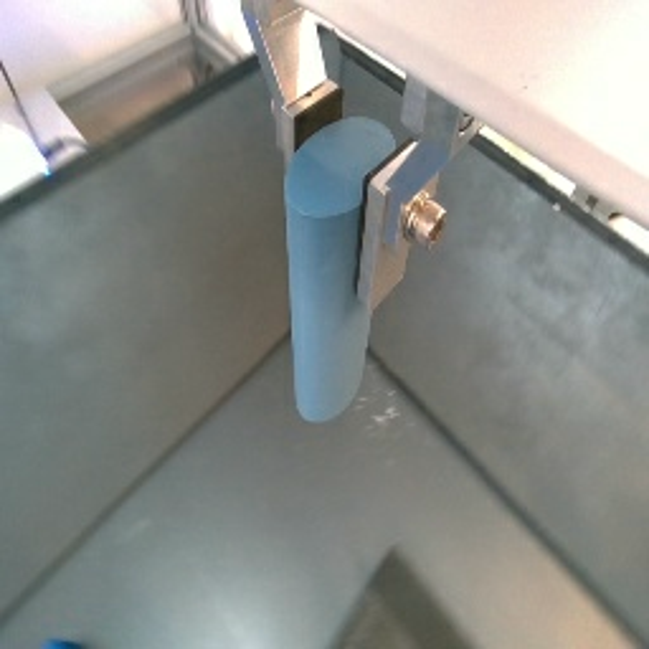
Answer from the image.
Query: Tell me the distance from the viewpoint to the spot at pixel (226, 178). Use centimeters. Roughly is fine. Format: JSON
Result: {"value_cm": 42}
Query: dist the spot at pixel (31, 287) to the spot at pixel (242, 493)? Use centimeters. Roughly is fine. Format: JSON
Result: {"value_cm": 23}
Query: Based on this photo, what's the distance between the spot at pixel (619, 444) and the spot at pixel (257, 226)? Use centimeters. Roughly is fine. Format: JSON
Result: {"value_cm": 39}
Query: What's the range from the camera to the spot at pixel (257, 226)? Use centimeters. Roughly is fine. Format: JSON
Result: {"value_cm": 44}
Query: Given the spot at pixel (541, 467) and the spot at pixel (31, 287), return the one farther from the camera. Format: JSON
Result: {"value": "spot at pixel (541, 467)"}
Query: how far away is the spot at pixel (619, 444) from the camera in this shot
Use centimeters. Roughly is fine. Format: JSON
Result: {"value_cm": 35}
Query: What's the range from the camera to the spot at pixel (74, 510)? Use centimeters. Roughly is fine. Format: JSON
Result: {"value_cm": 36}
